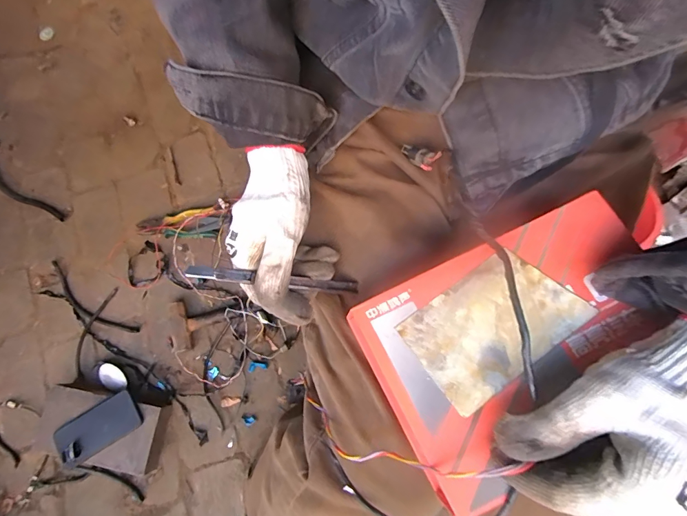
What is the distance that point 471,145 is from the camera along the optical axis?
13.52 inches

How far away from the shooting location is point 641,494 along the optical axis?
0.210 m

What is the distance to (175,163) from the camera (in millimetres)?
892

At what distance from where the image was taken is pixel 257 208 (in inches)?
12.34

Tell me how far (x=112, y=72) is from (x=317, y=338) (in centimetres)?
97.8

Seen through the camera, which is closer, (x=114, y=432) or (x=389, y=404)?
(x=389, y=404)

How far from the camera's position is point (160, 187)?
877 millimetres

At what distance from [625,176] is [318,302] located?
1.030 ft

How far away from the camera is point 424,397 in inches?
10.78

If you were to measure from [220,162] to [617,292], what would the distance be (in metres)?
0.805

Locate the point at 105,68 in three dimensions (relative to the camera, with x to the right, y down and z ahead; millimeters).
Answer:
(-615, -488, 947)

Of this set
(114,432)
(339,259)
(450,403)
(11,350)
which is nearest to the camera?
(450,403)

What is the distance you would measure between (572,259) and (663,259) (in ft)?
0.206

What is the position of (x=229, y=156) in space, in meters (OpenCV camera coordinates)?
(-0.270, -0.236, 0.890)

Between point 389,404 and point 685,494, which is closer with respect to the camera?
point 685,494

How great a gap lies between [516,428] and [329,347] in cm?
16.2

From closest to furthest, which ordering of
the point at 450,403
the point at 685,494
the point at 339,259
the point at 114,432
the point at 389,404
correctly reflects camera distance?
1. the point at 685,494
2. the point at 450,403
3. the point at 389,404
4. the point at 339,259
5. the point at 114,432

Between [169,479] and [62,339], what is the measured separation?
355mm

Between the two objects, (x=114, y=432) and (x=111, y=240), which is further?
(x=111, y=240)

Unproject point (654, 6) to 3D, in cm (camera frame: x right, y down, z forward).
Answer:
(10.9, -8.9, 15.1)

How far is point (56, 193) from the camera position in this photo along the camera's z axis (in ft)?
2.707

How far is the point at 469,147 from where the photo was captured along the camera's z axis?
0.344 meters

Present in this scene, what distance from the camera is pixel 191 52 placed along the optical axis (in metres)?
0.309
